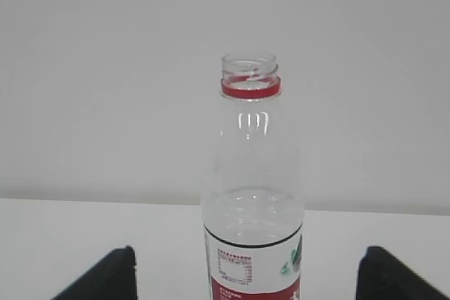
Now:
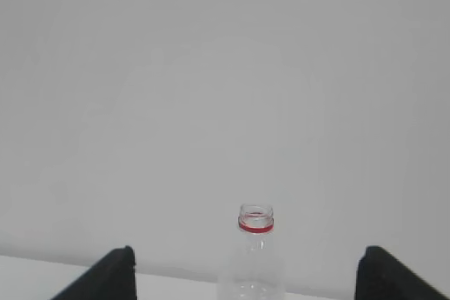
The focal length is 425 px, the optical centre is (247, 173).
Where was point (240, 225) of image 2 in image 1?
[224, 89]
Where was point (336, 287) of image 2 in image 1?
[360, 199]
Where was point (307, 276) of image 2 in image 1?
[323, 188]
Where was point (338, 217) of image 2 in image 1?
[361, 107]
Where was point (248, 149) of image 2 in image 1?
[232, 20]
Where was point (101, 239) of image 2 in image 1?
[57, 166]
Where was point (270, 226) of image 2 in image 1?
[275, 86]
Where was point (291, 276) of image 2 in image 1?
[303, 190]
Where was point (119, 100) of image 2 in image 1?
out of view
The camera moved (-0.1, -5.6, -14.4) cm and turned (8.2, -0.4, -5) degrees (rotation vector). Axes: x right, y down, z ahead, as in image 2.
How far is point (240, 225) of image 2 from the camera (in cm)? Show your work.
In image 1: (224, 89)
Lens distortion: small
With the camera's turn undone = (224, 89) rotated by (-8.2, 0.4, 5) degrees = (232, 149)
Parallax in y = 149 - 225 = -76 px
Pixels from centre = 149 - 173 = -24 px
Depth = (focal length · move down - pixels from centre · move ahead) / parallax = (425 · (-5.6) - (-24) · (-14.4)) / (-76) = (-2380 - 345.6) / (-76) = -2725.6 / (-76) = 35.9 cm
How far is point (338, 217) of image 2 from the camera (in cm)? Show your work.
In image 1: (361, 107)
Lens distortion: small
With the camera's turn undone = (361, 107) rotated by (-8.2, 0.4, 5) degrees = (366, 178)
Parallax in y = 178 - 217 = -39 px
Pixels from centre = 178 - 173 = 5 px
Depth = (focal length · move down - pixels from centre · move ahead) / parallax = (425 · (-5.6) - 5 · (-14.4)) / (-39) = (-2380 - (-72)) / (-39) = -2308 / (-39) = 59.2 cm
